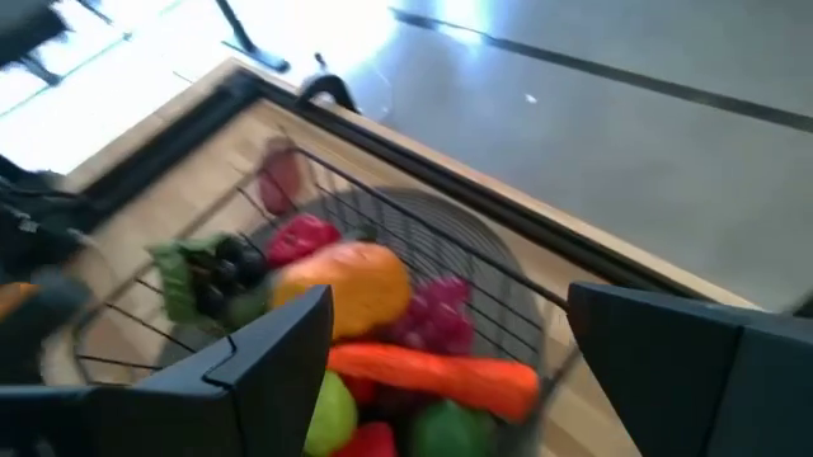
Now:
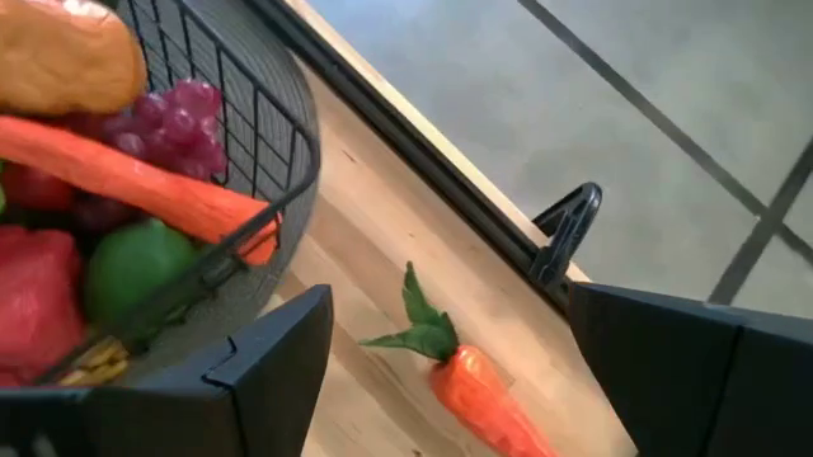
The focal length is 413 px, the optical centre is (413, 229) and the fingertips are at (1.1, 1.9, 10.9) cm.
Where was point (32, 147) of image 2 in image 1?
[366, 364]
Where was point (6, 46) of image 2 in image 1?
[342, 297]
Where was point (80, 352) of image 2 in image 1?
out of view
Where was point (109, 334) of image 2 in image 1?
out of view
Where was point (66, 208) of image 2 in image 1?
[373, 400]
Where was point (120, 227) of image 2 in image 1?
[422, 411]
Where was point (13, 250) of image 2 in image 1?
[355, 448]
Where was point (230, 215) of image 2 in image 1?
[503, 384]
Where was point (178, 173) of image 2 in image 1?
[453, 356]
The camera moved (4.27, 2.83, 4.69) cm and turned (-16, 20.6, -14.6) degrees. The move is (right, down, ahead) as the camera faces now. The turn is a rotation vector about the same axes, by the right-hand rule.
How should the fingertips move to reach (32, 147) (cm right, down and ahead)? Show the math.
Same point in image 1: (366, 364)
Lens distortion: small
Without the rotation = (366, 364) rotated by (16, -20.6, 14.6) degrees = (187, 216)
Shift in x = 187 − 32 = 155 px
Pixels from centre = 187 − 413 = -226 px
Depth = (focal length × move right − pixels from centre × move ahead) / shift = (413 × 4.27 − (-226) × 4.69) / 155 = (1763.51 − (-1059.94)) / 155 = 2823.45 / 155 = 18.2 cm
Right of the camera ≈ -17.1 cm
Down from the camera ≈ -3.7 cm
Offset = (right, down, depth) − fingertips = (-17.1, -3.7, 18.2) − (1.1, 1.9, 10.9) = (-18.2, -5.6, 7.3) cm
Would the fingertips close on that exact spot? no
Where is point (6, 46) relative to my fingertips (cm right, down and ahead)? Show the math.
Same point in image 1: (342, 297)
Lens distortion: small
Without the rotation = (342, 297) rotated by (16, -20.6, 14.6) degrees = (170, 138)
Shift in x = 170 − 6 = 164 px
Pixels from centre = 170 − 413 = -243 px
Depth = (focal length × move right − pixels from centre × move ahead) / shift = (413 × 4.27 − (-243) × 4.69) / 164 = (1763.51 − (-1139.67)) / 164 = 2903.18 / 164 = 17.7 cm
Right of the camera ≈ -17.6 cm
Down from the camera ≈ -7.9 cm
Offset = (right, down, depth) − fingertips = (-17.6, -7.9, 17.7) − (1.1, 1.9, 10.9) = (-18.7, -9.8, 6.8) cm
Would the fingertips close on that exact spot? no
